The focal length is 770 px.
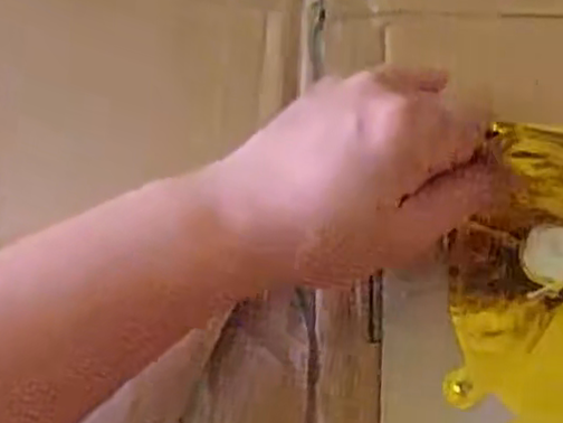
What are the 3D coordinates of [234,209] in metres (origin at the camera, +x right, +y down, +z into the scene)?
(-0.016, -0.001, 0.264)

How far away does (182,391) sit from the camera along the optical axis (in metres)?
0.31

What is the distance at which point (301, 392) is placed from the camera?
31.0 centimetres

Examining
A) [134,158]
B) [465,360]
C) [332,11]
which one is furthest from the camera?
[332,11]

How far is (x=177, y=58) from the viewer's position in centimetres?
37.3

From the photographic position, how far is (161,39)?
0.38m

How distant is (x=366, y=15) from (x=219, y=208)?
0.17 metres

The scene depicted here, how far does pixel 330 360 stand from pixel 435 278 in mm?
55

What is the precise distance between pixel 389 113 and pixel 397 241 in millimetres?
46

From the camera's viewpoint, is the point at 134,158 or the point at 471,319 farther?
the point at 134,158

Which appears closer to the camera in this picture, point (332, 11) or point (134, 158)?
point (134, 158)

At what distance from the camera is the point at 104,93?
36.2 cm

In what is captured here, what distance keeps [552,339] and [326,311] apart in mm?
93

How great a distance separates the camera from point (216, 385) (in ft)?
1.02

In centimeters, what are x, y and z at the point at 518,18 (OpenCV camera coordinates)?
(12.0, -9.8, 37.9)

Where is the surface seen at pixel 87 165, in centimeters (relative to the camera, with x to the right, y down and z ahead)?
(-8.3, -2.0, 34.3)

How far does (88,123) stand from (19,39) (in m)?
0.06

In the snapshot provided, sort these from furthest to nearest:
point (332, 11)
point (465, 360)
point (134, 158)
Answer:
point (332, 11), point (134, 158), point (465, 360)

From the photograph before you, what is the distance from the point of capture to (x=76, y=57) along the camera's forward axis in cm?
37.2

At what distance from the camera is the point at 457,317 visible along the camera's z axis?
311 millimetres

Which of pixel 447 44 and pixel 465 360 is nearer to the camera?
pixel 465 360

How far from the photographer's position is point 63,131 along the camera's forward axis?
1.151 ft

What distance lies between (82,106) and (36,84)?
2.5cm
